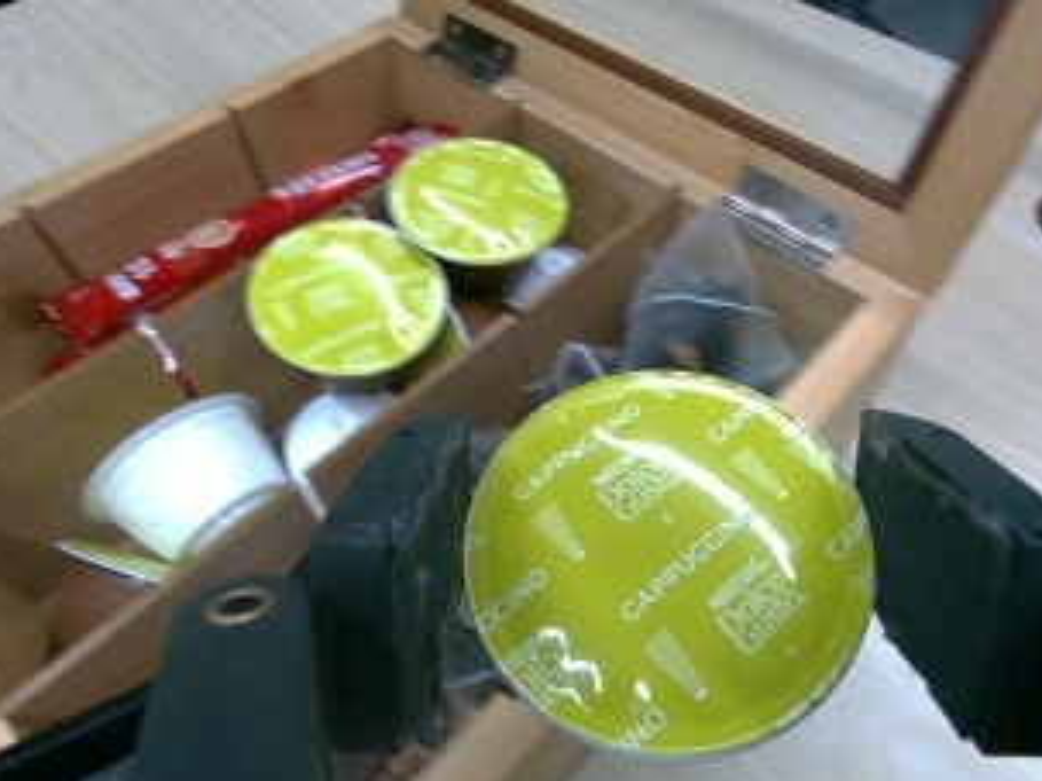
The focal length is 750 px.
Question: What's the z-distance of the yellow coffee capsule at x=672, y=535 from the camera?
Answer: ~8.7 centimeters

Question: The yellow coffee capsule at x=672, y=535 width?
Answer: ~4.8 centimeters

